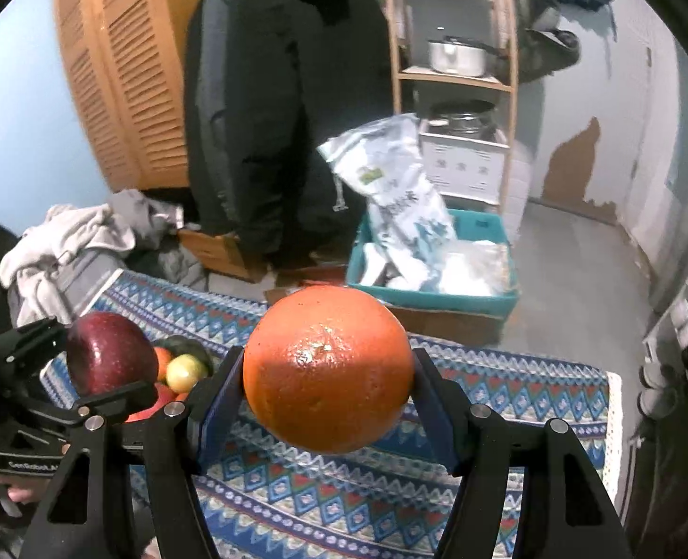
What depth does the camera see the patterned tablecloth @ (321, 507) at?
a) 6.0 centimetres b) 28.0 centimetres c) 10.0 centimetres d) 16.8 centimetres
b

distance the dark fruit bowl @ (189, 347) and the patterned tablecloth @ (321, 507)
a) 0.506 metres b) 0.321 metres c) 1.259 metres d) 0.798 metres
b

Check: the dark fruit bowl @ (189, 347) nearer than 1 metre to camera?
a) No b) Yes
b

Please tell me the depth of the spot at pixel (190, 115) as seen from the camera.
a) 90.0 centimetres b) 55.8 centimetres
b

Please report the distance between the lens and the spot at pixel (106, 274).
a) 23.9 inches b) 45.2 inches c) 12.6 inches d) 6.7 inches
a

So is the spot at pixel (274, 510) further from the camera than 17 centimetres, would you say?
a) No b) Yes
b

